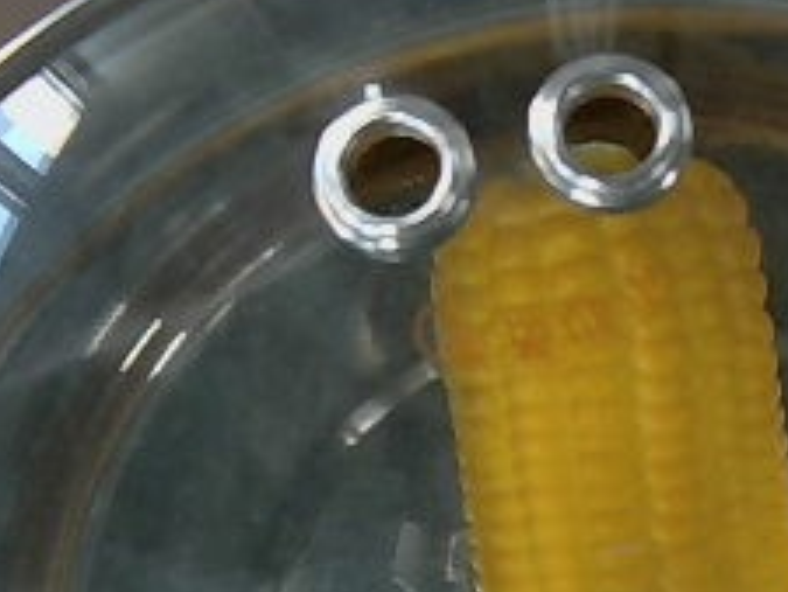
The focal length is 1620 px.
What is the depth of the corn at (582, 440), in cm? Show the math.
Actual span ≈ 4.6 cm
Opposite edges: (459, 462), (780, 406)
Span in pixels = √((780 - 459)² + (462 - 406)²) = 326 px
Distance = focal length · actual span / span in pixels = 1620 · 4.6 / 326 = 22.9 cm
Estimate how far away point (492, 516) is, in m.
0.228
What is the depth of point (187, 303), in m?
0.217
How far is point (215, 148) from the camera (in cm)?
19.9
